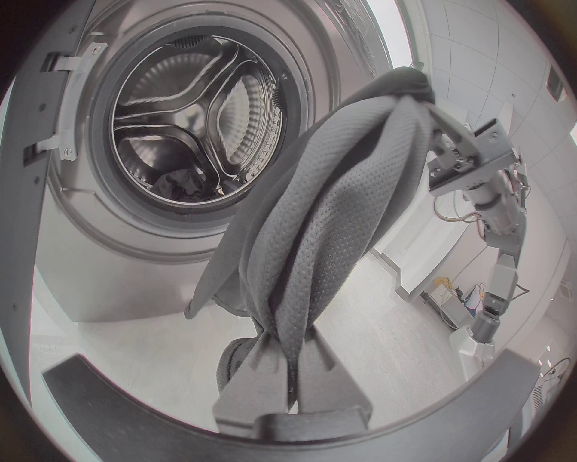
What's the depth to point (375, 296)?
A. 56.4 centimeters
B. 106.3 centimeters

B

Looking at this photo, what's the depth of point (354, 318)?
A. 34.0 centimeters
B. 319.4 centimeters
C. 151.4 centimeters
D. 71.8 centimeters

D

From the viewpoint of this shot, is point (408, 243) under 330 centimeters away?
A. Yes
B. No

A

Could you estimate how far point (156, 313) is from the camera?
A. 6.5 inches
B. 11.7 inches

B

